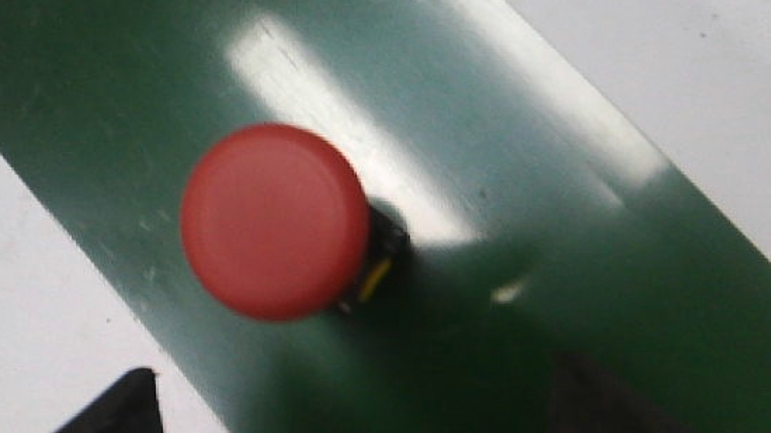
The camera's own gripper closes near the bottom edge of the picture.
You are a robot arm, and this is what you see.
How far must the end effector travel sideways and vertically to aim directly at the red button @ (274,203)?
A) left by 1 centimeter; up by 4 centimeters
B) left by 1 centimeter; down by 4 centimeters
Answer: A) left by 1 centimeter; up by 4 centimeters
